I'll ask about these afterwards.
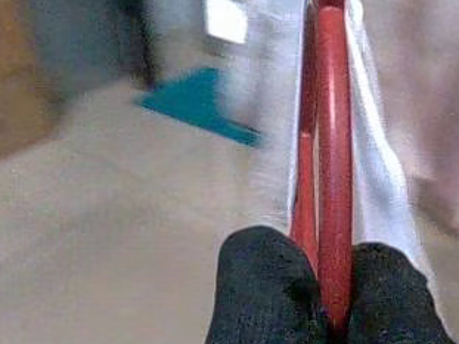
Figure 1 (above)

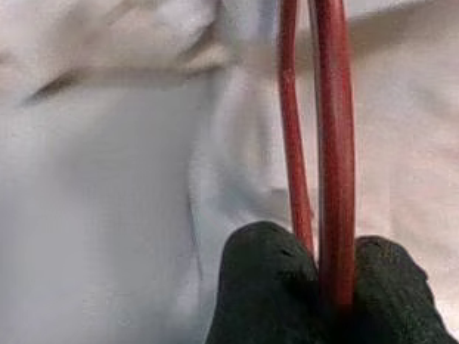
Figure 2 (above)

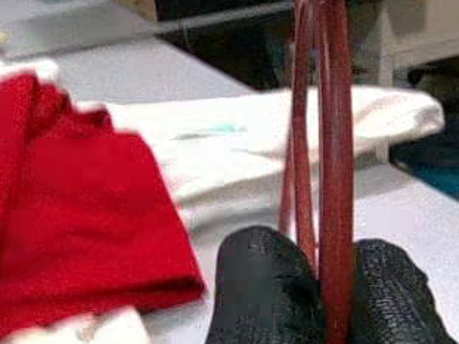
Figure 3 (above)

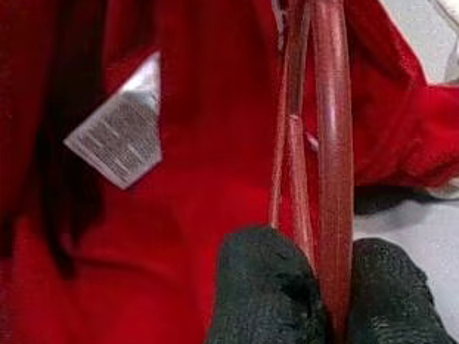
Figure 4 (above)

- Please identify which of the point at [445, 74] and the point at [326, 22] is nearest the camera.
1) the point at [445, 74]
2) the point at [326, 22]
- 2
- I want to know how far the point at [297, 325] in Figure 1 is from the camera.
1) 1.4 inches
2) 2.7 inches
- 2
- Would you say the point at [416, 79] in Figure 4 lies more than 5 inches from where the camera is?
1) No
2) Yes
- 2
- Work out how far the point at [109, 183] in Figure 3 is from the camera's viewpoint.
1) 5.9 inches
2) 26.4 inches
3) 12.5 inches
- 3
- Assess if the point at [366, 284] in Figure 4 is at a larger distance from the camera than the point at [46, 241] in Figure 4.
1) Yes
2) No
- 2
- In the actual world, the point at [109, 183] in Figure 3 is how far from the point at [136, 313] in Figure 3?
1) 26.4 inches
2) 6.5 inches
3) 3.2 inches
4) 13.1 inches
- 3
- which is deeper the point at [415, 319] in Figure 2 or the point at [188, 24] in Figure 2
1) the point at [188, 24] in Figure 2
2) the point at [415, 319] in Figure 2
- 1
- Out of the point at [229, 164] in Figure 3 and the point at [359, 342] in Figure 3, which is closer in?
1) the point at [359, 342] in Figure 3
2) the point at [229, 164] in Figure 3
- 1
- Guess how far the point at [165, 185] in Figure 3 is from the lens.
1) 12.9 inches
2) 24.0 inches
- 1
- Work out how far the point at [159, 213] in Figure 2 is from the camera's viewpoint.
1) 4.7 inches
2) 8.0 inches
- 2
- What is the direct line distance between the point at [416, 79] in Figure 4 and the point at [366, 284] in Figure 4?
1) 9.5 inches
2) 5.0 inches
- 1
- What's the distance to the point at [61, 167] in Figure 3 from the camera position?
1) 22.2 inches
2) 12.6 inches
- 2
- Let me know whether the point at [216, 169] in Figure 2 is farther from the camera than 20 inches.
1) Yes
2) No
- 2
